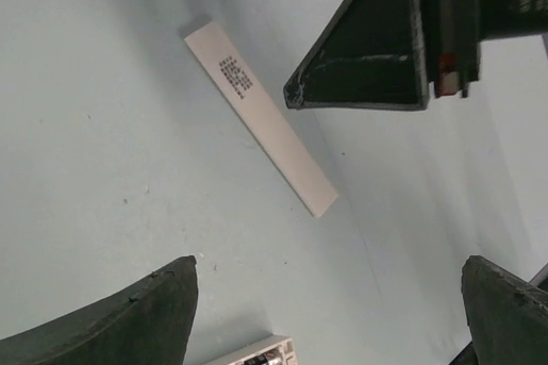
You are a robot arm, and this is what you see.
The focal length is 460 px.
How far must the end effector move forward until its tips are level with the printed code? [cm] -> about 19.2 cm
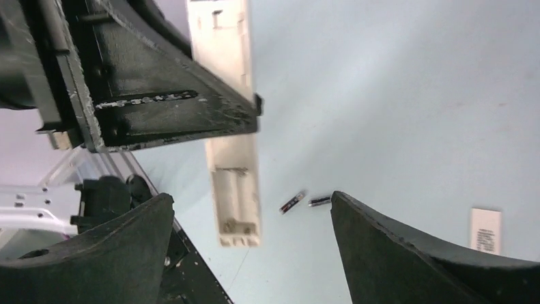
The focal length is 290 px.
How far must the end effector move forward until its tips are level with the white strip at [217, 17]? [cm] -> about 5.8 cm
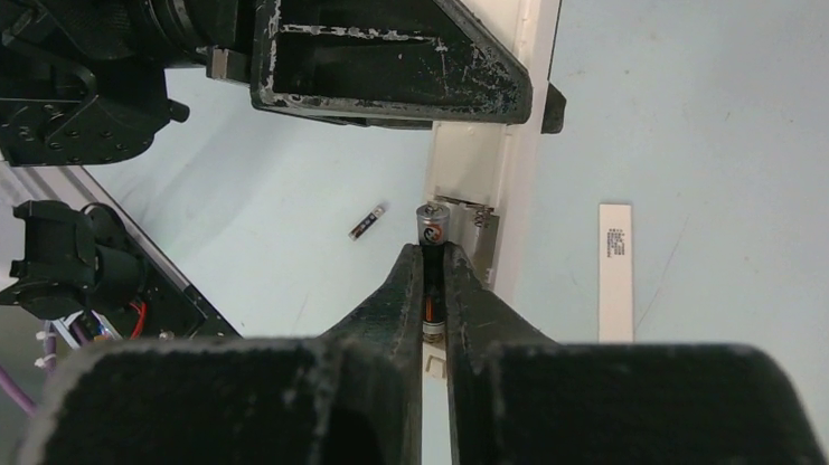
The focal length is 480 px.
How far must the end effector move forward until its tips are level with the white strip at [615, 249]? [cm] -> about 16.1 cm
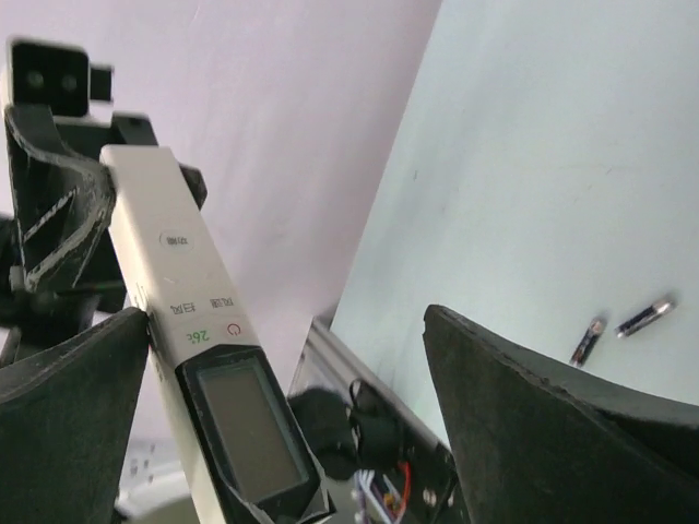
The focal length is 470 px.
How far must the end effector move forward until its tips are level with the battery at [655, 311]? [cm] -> about 10.7 cm
